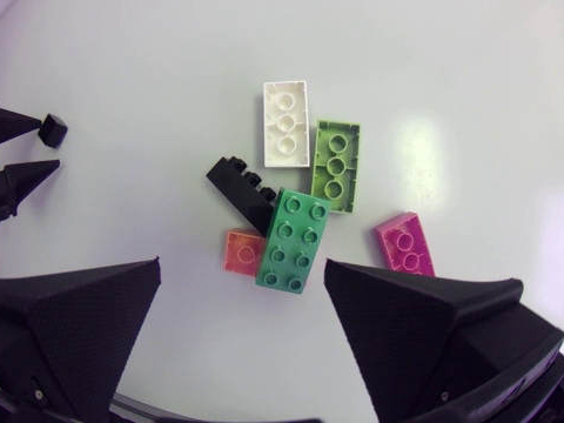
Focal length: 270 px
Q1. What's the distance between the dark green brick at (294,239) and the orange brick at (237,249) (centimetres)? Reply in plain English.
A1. The dark green brick at (294,239) and the orange brick at (237,249) sit about 5.2 cm from each other.

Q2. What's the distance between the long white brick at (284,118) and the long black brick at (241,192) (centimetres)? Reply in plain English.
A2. The long white brick at (284,118) and the long black brick at (241,192) sit about 6.1 cm from each other.

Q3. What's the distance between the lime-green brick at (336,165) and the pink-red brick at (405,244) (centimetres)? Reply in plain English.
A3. The lime-green brick at (336,165) and the pink-red brick at (405,244) sit about 7.7 cm from each other.

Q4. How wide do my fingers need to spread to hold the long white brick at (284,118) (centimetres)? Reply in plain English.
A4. The physical width of the long white brick at (284,118) comes out to 3.2 cm.

